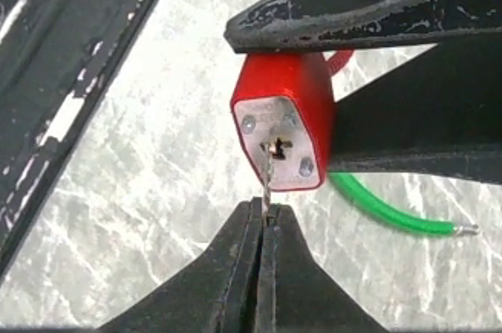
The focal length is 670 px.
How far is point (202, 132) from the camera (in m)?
0.463
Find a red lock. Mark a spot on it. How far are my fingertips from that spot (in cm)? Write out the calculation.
Where the fingertips would meet: at (263, 219), depth ≈ 14.9 cm
Red lock: at (283, 100), depth ≈ 15.4 cm
Ahead = object depth − fingertip depth = 15.4 − 14.9 = 0.5 cm
Right of the fingertips ≈ 0.5 cm
Down from the fingertips ≈ -2.7 cm
Total distance = √(ahead² + right² + down²) = √(0.5² + 0.5² + (-2.7)²) = 2.8 cm
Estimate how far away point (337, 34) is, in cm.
15.2
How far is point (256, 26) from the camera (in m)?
0.165
